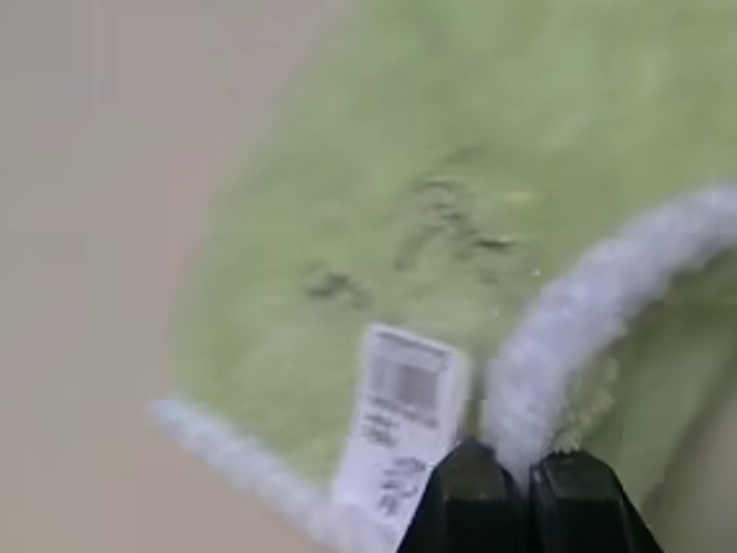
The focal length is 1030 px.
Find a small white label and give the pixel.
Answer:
[393,419]

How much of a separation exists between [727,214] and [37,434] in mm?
231

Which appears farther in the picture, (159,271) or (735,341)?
(159,271)

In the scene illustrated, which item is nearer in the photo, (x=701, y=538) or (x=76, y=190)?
(x=701, y=538)

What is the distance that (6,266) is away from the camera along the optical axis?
0.356 m

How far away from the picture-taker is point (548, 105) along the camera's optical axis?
215 millimetres

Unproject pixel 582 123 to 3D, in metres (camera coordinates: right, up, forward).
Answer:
(0.043, 0.030, 0.208)

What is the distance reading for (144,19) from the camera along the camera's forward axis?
0.380 meters

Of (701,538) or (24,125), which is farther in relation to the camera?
(24,125)

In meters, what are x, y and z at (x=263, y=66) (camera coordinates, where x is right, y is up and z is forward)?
(-0.033, 0.065, 0.331)

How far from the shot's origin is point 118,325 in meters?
0.311

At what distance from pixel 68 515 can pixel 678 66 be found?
7.83 inches

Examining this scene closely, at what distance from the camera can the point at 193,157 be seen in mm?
329

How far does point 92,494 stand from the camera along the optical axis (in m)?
0.284

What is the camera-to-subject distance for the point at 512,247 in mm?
200

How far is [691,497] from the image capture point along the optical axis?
0.195 m

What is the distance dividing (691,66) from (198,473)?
0.515ft

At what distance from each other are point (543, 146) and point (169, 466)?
0.440 feet
